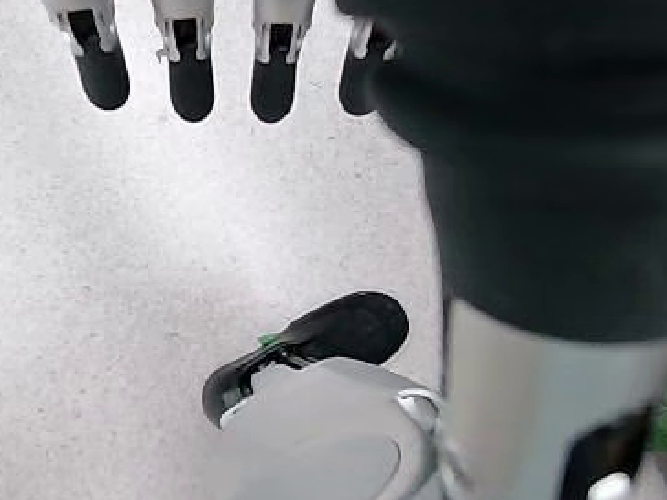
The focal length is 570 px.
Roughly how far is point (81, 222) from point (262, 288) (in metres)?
0.173

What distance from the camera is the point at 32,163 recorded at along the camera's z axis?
492 millimetres

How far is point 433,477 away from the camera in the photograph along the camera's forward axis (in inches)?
6.07

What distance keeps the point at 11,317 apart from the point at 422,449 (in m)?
0.413

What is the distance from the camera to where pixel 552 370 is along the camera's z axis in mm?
68

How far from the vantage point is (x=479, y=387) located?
0.074 meters

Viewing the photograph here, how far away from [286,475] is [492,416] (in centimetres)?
13.6

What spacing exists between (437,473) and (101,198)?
0.424m

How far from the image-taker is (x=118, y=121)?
0.515m

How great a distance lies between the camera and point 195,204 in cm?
51.0

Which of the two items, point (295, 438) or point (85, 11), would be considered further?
point (295, 438)

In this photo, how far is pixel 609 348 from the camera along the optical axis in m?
0.065

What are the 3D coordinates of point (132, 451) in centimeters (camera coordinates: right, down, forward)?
(-16.7, 16.9, 45.2)

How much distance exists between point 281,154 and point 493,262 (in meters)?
0.482

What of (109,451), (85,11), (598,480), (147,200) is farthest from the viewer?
(147,200)

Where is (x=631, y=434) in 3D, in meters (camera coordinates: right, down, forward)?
(0.035, 0.022, 0.073)

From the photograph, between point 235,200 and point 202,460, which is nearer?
point 202,460

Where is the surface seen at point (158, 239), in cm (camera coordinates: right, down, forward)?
(-15.6, -1.0, 49.6)

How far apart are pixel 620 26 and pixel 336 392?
0.206m

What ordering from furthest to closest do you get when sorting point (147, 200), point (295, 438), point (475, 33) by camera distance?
point (147, 200) → point (295, 438) → point (475, 33)

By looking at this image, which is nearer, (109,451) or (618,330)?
(618,330)

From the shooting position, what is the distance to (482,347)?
0.071 meters

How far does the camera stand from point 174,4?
0.493 feet
